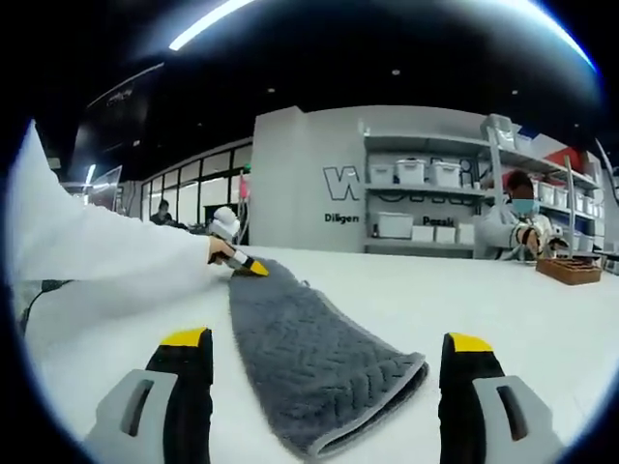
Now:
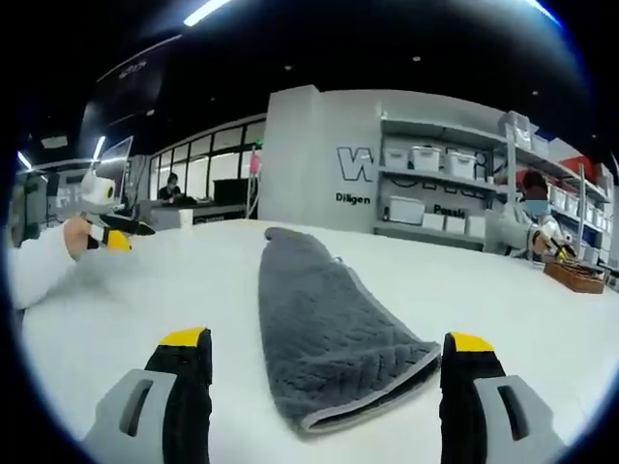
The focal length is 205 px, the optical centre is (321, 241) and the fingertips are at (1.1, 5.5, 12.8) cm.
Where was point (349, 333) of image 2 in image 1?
[332, 356]
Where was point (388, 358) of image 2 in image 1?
[375, 375]
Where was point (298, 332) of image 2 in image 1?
[281, 362]
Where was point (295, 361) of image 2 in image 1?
[287, 392]
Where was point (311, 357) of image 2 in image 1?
[301, 386]
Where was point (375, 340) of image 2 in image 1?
[359, 360]
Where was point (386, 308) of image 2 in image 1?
[363, 327]
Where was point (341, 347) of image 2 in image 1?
[327, 371]
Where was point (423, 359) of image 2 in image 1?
[409, 370]
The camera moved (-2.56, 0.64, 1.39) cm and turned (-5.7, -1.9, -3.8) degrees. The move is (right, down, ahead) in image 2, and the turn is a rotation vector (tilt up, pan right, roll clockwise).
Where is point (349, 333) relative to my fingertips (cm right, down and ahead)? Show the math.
In image 1: (332, 356)
Lens distortion: too large to triangulate
Depth ≈ 20.9 cm
Right of the camera ≈ 3.2 cm
Down from the camera ≈ 10.2 cm
From the fingertips = (right, down, depth) − fingertips = (3.2, 10.2, 20.9) − (1.1, 5.5, 12.8) = (2.1, 4.7, 8.1) cm
Would closing now pinch that exact spot? no
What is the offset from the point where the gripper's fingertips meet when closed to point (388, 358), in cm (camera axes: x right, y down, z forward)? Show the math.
In image 1: (375, 375)
Lens distortion: too large to triangulate
Depth ≈ 14.2 cm
Right of the camera ≈ 5.5 cm
Down from the camera ≈ 9.6 cm
From the fingertips = (right, down, depth) − fingertips = (5.5, 9.6, 14.2) − (1.1, 5.5, 12.8) = (4.4, 4.1, 1.4) cm
Would closing now pinch that exact spot? no
